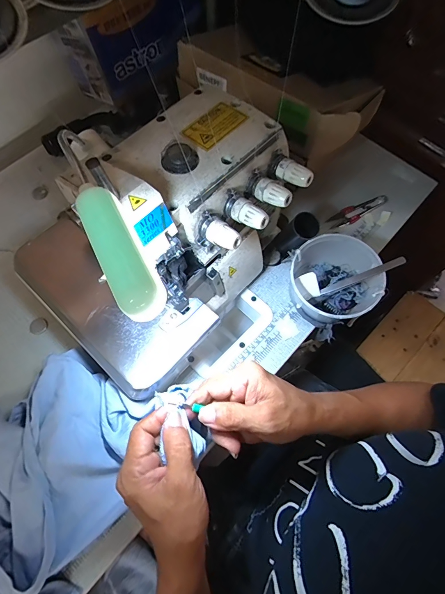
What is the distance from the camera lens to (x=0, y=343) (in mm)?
436

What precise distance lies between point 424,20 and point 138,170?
0.42m

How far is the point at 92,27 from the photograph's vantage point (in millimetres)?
487

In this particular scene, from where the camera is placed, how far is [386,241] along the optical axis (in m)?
0.50

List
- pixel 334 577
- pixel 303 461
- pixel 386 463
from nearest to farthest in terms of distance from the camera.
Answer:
pixel 334 577 → pixel 386 463 → pixel 303 461

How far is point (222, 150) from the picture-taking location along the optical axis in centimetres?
31.7

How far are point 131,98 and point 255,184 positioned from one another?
1.164 feet

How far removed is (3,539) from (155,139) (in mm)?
413

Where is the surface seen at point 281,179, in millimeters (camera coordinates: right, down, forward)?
(61, -122, 342)

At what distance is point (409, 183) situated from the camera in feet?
1.85

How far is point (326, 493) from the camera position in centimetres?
28.2

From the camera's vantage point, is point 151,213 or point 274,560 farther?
point 274,560

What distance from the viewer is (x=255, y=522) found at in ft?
1.12

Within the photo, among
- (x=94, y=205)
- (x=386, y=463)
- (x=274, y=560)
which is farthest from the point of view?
(x=274, y=560)

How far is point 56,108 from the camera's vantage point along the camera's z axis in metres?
0.63

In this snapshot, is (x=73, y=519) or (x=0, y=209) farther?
(x=0, y=209)

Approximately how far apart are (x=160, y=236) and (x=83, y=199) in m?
0.10

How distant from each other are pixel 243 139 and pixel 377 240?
291mm

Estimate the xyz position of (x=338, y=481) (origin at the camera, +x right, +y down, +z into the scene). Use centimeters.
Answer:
(10.0, 15.9, 28.4)

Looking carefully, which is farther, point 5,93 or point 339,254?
point 5,93

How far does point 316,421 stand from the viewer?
283 mm

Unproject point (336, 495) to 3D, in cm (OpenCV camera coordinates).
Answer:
(9.5, 16.7, 27.6)

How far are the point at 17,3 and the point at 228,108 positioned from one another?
26.0cm
